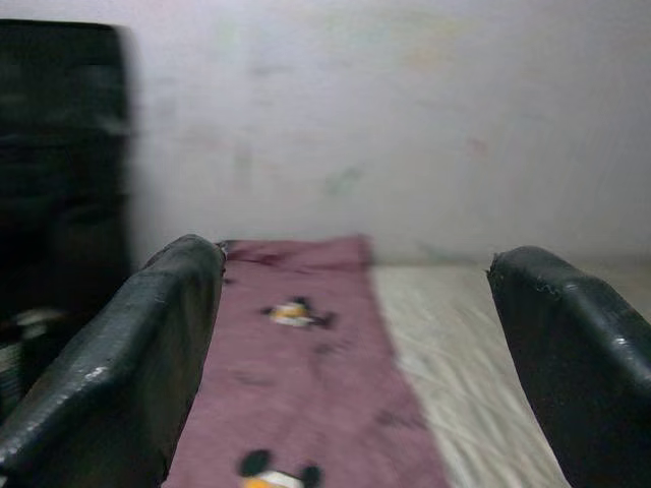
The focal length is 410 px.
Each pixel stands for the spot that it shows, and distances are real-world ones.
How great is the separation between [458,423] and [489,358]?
0.222m

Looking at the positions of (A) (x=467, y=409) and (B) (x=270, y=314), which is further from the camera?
(B) (x=270, y=314)

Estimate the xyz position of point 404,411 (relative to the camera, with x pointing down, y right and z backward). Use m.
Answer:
(0.287, 0.133, -0.700)

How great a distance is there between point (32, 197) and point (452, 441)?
3.250ft

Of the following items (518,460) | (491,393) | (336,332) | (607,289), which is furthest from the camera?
(336,332)

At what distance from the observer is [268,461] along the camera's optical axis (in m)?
0.621

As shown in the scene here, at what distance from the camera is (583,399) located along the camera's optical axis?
6.9 cm

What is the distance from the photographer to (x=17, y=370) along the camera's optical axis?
1092 mm

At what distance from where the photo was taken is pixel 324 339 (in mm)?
918

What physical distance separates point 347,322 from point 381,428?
336 mm

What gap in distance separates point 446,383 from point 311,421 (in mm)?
276

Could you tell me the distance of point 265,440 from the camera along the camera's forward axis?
659mm

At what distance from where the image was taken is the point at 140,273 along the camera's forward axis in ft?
0.244

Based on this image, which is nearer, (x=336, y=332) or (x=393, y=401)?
(x=393, y=401)

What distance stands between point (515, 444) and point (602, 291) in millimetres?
706

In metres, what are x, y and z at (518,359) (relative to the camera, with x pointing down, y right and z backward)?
(0.026, 0.042, -0.091)

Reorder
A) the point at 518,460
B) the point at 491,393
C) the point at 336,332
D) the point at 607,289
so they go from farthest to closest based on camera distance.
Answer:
the point at 336,332 → the point at 491,393 → the point at 518,460 → the point at 607,289

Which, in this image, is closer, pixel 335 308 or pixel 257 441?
pixel 257 441

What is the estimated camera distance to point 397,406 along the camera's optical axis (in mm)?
708

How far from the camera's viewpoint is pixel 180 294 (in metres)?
0.073

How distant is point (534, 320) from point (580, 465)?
0.082 ft

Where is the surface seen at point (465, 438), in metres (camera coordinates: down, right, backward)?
(0.317, 0.224, -0.665)

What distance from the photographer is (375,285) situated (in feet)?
4.052
